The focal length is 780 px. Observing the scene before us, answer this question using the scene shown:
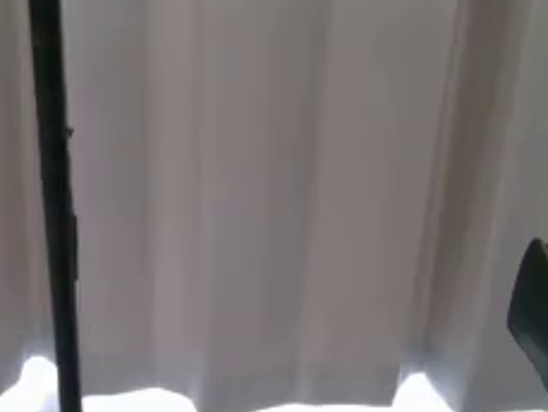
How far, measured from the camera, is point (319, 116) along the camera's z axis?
108.0 cm

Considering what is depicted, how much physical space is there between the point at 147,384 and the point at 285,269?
11.66 inches

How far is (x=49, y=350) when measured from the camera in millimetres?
1209

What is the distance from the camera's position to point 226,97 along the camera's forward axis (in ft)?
3.458

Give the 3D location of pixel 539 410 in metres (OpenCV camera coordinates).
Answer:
(0.426, 0.335, 1.296)

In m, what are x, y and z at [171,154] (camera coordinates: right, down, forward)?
(-0.144, -0.070, 1.084)

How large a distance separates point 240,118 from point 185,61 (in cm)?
10.5

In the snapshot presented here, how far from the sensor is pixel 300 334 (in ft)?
3.942

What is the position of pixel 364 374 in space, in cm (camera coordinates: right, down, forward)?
(14.2, 27.0, 124.3)

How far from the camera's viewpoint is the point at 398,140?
1.104 metres

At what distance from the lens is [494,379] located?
1.255 meters

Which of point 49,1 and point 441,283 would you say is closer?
point 49,1

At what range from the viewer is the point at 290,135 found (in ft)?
3.559

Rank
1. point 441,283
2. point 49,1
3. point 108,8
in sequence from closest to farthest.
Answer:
point 49,1
point 108,8
point 441,283

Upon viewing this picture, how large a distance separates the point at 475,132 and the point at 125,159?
1.575 ft

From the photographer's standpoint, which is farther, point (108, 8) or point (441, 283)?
point (441, 283)

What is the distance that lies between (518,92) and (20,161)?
67.5 centimetres

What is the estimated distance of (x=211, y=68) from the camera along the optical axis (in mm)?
1040

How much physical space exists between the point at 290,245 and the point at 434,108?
0.268 metres

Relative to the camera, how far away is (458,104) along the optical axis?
1109 millimetres

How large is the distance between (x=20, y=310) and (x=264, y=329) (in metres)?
0.379

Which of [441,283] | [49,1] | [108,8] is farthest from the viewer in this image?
[441,283]
